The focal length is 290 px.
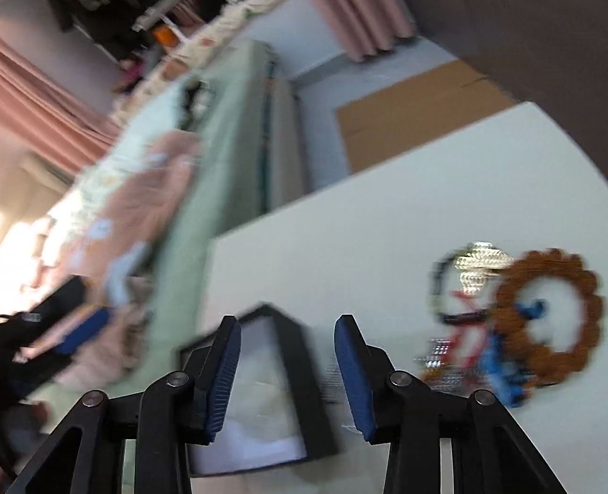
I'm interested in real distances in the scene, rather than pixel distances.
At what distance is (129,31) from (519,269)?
2362mm

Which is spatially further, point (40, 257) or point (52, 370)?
point (40, 257)

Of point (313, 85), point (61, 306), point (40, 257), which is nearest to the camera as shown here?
point (61, 306)

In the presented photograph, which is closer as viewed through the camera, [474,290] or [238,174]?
[474,290]

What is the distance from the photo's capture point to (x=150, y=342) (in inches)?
13.65

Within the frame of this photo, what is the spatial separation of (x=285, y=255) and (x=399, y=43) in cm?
164.7

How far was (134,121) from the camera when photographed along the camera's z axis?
0.831 m

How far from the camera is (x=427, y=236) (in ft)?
0.733

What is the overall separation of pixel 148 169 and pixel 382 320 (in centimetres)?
58.3

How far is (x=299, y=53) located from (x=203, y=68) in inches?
21.78

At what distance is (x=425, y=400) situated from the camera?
6.4 cm

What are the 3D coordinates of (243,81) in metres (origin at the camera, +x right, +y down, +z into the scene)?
(-0.183, -0.527, 0.804)

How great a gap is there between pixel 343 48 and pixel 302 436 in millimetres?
1739

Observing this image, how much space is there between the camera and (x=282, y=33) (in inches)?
49.94

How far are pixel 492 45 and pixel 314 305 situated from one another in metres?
1.032

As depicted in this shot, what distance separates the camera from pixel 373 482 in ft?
0.471

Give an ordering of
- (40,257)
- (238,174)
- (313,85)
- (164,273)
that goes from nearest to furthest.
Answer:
(164,273) < (238,174) < (40,257) < (313,85)

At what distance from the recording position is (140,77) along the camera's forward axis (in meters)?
1.692

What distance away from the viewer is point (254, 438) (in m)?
0.155

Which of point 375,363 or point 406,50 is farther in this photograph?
point 406,50

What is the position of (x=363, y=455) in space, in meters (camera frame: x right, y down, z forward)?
(0.044, 0.142, 0.159)

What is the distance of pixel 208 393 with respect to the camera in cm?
7.0

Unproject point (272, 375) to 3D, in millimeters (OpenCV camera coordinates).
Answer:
(-20, 82, 173)
